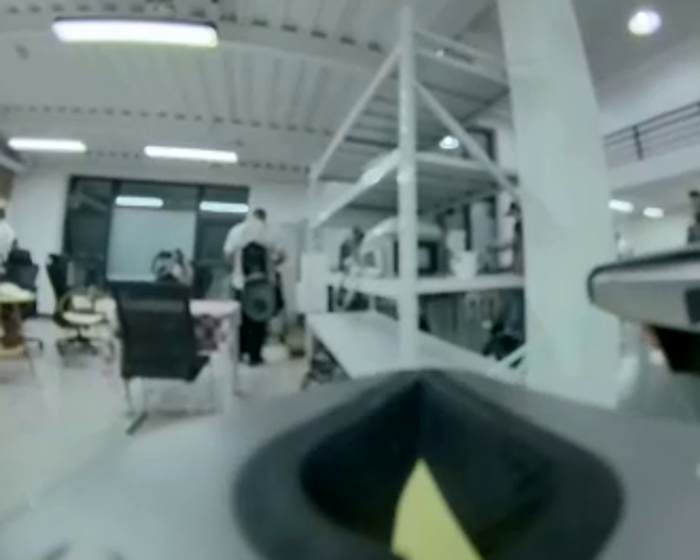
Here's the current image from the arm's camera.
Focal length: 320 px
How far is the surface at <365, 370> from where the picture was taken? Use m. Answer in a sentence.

That's 1.45 meters.

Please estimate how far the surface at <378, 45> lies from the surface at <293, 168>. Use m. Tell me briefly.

Roughly 3.25 meters.

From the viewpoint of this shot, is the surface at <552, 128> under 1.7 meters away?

yes

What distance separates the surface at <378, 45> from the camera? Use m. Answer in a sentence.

The camera is 2.17 meters from the surface at <378, 45>.

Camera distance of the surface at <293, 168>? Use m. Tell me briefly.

Maybe 5.21 meters.

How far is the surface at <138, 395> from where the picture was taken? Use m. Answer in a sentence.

It's about 2.43 meters away.

